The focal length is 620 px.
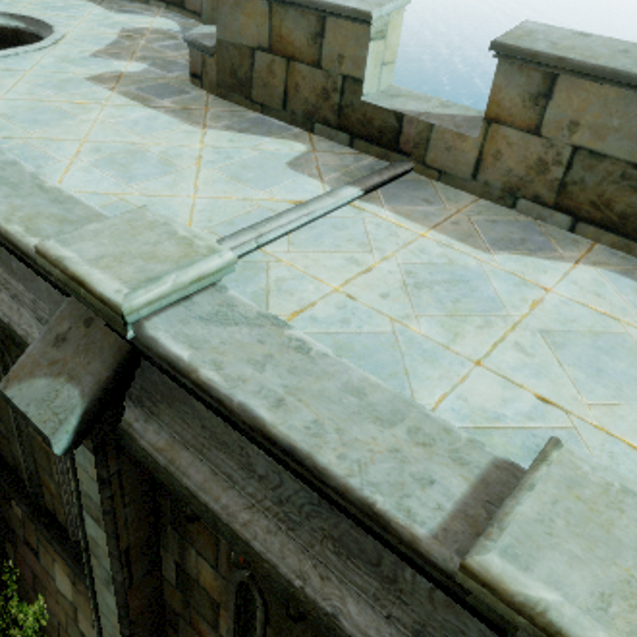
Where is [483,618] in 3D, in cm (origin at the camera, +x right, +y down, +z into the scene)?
(71, 129, 284)

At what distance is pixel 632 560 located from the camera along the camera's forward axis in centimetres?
256

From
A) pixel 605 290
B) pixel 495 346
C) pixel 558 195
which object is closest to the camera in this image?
pixel 495 346

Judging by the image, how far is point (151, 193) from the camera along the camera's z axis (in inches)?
217

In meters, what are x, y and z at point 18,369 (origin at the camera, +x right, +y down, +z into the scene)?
(-2.08, 0.34, 4.23)

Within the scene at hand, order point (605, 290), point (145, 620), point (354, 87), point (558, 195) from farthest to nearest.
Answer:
point (354, 87), point (145, 620), point (558, 195), point (605, 290)

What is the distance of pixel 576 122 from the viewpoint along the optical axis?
5.24m

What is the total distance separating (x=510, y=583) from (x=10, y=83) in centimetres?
802

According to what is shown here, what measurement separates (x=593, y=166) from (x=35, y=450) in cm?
657

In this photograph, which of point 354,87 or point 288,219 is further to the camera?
point 354,87

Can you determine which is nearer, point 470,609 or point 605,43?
point 470,609

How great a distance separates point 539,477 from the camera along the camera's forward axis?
9.32 ft

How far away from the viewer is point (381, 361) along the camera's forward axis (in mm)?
3967

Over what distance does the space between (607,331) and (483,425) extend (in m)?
1.51

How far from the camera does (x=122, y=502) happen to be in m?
4.96

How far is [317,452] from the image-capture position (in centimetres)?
312

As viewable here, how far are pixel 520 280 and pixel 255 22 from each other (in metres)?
4.43

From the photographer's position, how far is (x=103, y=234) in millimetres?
4108

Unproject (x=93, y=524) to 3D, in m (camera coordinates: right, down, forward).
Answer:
(-1.90, 1.71, 5.28)

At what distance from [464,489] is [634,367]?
186 centimetres

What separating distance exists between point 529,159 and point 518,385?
2.62 metres

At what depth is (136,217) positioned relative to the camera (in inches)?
171

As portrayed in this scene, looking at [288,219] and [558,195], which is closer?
[288,219]
